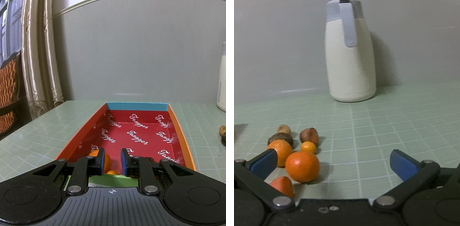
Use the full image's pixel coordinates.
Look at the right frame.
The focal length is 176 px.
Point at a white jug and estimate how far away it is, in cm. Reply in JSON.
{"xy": [350, 54], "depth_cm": 40.0}
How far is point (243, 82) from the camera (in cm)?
59.0
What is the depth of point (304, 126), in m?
0.358
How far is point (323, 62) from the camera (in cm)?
54.9
